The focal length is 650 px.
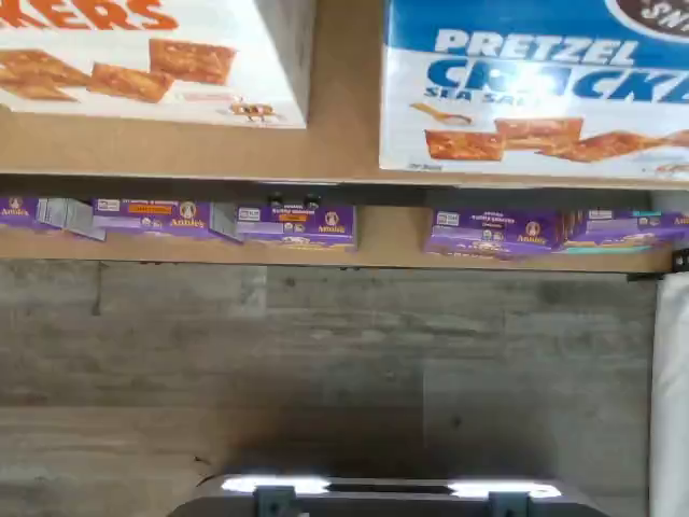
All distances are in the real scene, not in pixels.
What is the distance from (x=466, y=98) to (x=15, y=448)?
3.475 feet

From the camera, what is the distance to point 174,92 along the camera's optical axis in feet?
0.824

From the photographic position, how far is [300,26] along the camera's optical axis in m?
0.254

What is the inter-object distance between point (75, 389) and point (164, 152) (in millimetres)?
842

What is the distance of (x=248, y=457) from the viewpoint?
3.310ft

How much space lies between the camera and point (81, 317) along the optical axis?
1.035m

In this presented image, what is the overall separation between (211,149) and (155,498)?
855 mm

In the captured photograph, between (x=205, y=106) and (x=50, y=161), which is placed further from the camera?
(x=50, y=161)

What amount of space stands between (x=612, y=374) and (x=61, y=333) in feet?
2.807

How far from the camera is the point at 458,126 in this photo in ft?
0.736

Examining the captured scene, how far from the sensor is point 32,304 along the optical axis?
1040 millimetres

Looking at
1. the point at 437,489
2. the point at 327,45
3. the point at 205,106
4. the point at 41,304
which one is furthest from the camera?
the point at 41,304

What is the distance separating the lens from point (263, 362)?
3.334 ft

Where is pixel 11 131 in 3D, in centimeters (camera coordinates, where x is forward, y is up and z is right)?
(30.5, 6.5, -16.0)

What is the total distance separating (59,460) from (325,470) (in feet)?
1.370

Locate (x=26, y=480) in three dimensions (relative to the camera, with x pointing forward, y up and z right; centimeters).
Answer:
(102.4, -33.0, -51.4)

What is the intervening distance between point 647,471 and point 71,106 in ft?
3.169

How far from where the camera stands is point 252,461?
1008mm

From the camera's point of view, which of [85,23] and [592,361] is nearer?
[85,23]

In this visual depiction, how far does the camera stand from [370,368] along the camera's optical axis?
1.007 m

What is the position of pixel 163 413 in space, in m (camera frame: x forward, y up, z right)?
(1.019, -0.223, -0.298)

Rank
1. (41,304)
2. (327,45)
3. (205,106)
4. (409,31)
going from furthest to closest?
1. (41,304)
2. (327,45)
3. (205,106)
4. (409,31)

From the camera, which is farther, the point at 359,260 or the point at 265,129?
the point at 359,260
